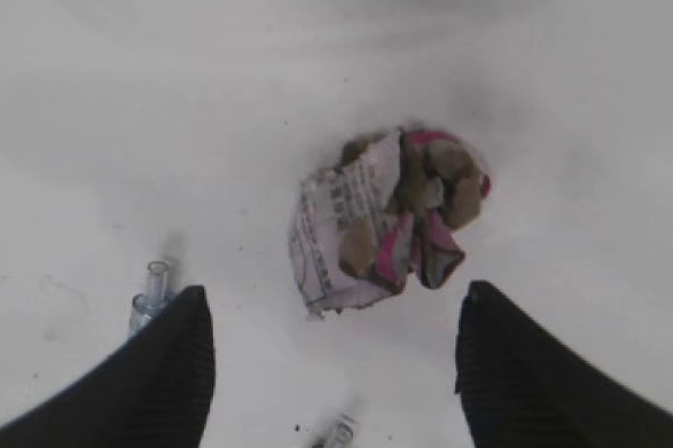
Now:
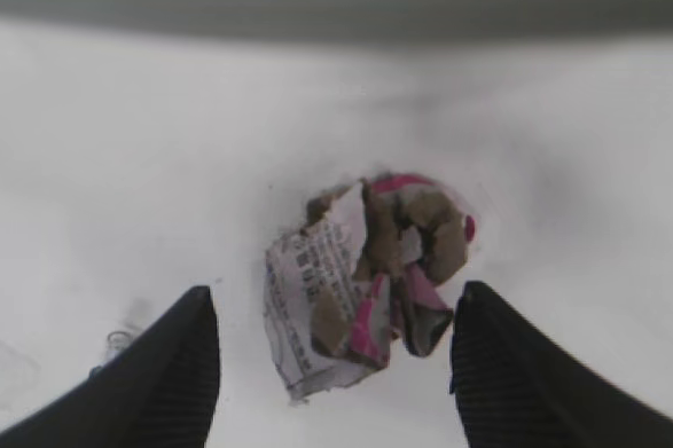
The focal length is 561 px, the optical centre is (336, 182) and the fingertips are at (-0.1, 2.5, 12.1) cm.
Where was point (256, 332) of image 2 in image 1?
[280, 257]
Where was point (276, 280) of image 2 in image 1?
[309, 209]
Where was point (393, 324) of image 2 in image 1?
[411, 258]
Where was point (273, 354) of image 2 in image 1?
[296, 274]
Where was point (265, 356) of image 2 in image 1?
[288, 276]
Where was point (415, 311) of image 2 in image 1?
[431, 249]
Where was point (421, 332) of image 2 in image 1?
[435, 267]
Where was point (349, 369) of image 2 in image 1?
[367, 291]
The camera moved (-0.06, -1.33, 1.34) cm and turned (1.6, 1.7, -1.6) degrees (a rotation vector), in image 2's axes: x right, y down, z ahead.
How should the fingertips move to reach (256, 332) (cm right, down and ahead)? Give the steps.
Same point in image 1: (280, 257)
Lens distortion: small
Corrected for the turn = (280, 257) rotated by (-1.6, -1.7, 1.6) degrees = (261, 271)
Shift in y = 271 − 332 = -61 px
Pixels from centre = 271 − 182 = 89 px
Depth = (focal length × move down − pixels from centre × move ahead) / shift = (561 × (-1.33) − 89 × 1.34) / (-61) = (-746.13 − 119.26) / (-61) = -865.39 / (-61) = 14.2 cm
Right of the camera = (x − centre x) × depth / focal length = (256 − 336) × 14.2 / 561 = -2.0 cm
Down from the camera = (y − centre y) × depth / focal length = (332 − 182) × 14.2 / 561 = 3.8 cm
From the fingertips = (right, down, depth) − fingertips = (-2.0, 3.8, 14.2) − (-0.1, 2.5, 12.1) = (-1.9, 1.3, 2.1) cm
Is that point where the fingertips would close? no
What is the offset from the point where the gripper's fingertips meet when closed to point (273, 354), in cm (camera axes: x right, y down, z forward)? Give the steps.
Same point in image 1: (296, 274)
Lens distortion: small
Corrected for the turn = (296, 274) rotated by (-1.6, -1.7, 1.6) degrees = (276, 289)
Shift in y = 289 − 354 = -65 px
Pixels from centre = 289 − 182 = 107 px
Depth = (focal length × move down − pixels from centre × move ahead) / shift = (561 × (-1.33) − 107 × 1.34) / (-65) = (-746.13 − 143.38) / (-65) = -889.51 / (-65) = 13.7 cm
Right of the camera = (x − centre x) × depth / focal length = (273 − 336) × 13.7 / 561 = -1.5 cm
Down from the camera = (y − centre y) × depth / focal length = (354 − 182) × 13.7 / 561 = 4.2 cm
From the fingertips = (right, down, depth) − fingertips = (-1.5, 4.2, 13.7) − (-0.1, 2.5, 12.1) = (-1.4, 1.7, 1.6) cm
Is that point where the fingertips would close? no
